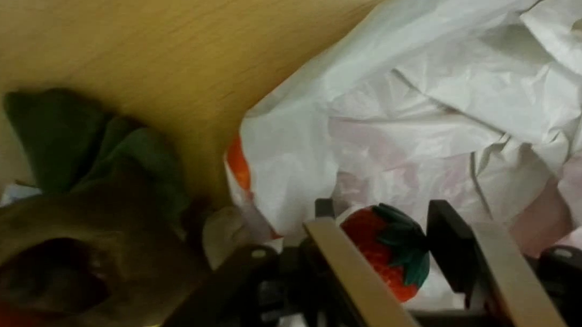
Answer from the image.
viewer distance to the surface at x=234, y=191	29.8 cm
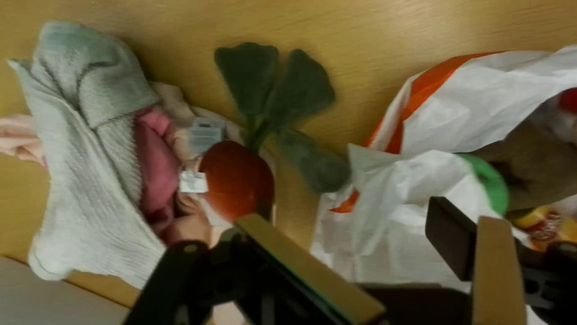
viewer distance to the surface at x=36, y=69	29.8 cm
